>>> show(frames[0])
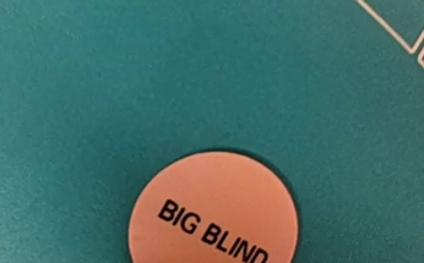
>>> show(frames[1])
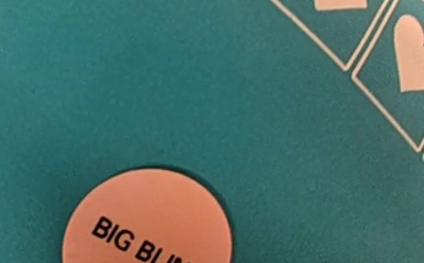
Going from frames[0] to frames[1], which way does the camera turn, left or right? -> Right
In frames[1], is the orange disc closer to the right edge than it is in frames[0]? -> No
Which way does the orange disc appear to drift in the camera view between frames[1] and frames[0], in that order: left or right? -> Right
